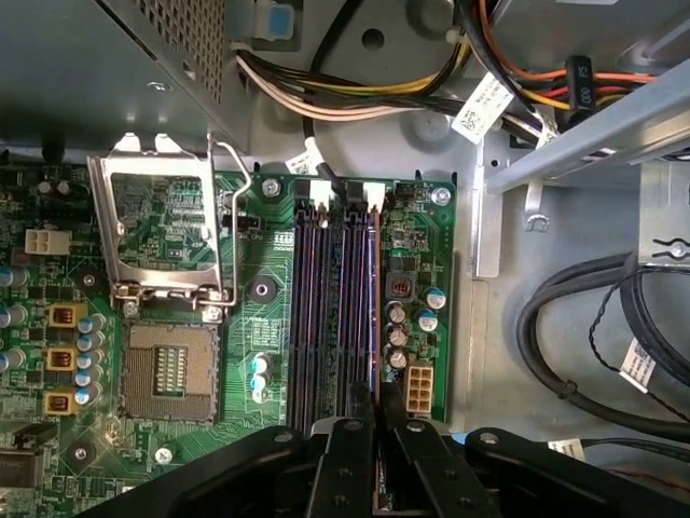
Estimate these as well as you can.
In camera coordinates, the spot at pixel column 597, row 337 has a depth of 7.7 in.
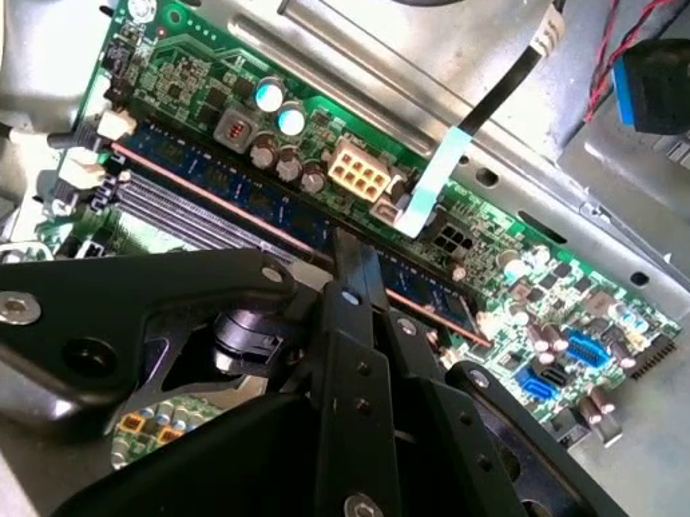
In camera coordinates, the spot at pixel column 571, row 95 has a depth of 7.5 in.
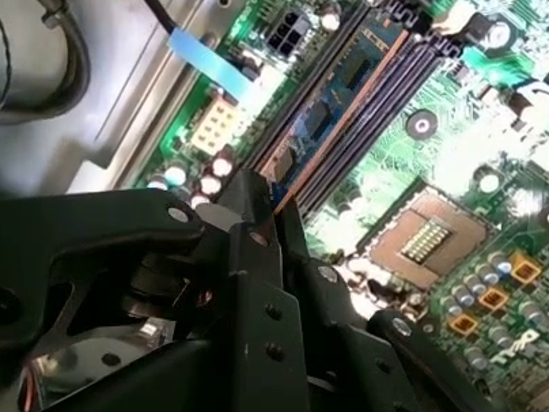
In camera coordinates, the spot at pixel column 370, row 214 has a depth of 9.0 in.
